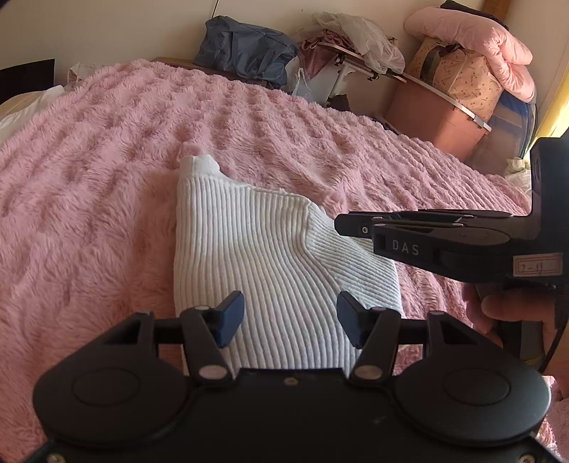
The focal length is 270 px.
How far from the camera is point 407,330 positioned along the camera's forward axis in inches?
3.45

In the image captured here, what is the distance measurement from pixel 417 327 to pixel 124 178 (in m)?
0.32

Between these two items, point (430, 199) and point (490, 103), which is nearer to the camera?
point (430, 199)

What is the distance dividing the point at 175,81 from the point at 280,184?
0.46 metres

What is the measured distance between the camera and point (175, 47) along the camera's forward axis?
1.18 metres

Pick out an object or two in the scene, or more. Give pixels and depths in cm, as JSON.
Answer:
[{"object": "pink fluffy blanket", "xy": [107, 199], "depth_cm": 23.6}, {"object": "white ribbed knit garment", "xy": [270, 256], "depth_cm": 23.4}]

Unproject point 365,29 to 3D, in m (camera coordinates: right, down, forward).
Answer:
(0.361, -1.006, 0.997)

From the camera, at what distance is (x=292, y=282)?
21.2 cm

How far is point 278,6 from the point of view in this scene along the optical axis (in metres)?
1.13

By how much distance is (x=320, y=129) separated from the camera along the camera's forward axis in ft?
1.95

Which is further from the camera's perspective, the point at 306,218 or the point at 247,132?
the point at 247,132

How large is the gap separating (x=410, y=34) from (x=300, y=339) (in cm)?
193.2

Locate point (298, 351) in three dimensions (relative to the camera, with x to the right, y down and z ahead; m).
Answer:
(0.004, 0.082, 0.169)

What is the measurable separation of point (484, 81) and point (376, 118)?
31.67 inches

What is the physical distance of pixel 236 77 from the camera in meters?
1.22

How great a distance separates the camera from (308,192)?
1.204 ft

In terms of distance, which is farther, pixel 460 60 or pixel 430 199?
pixel 460 60

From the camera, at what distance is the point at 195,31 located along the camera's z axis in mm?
1143
